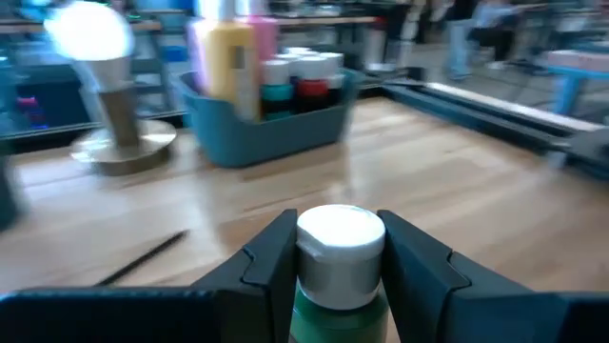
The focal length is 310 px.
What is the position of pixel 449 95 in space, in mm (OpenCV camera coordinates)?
(247, -134, 528)

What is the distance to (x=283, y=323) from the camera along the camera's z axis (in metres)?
0.076

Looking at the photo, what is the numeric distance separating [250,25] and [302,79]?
0.277 feet

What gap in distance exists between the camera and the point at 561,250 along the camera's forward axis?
9.04 inches

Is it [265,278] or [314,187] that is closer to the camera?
[265,278]

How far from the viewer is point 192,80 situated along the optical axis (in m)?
0.360

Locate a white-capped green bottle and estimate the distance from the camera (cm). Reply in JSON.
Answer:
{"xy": [340, 276], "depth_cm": 8.3}

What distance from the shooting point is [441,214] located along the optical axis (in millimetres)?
264

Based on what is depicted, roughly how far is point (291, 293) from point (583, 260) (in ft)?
0.807

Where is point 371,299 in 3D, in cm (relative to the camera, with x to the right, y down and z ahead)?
(1.9, 3.7, 9.0)

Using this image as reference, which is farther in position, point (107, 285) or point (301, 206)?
point (301, 206)

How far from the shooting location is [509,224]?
0.835ft

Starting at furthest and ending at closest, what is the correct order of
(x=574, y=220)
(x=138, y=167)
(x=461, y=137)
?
(x=461, y=137)
(x=138, y=167)
(x=574, y=220)

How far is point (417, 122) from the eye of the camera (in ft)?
1.510

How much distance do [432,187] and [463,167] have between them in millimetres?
68

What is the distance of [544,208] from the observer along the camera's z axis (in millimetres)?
276

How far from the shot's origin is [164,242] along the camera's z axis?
0.225m

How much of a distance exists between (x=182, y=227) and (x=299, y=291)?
0.576 ft
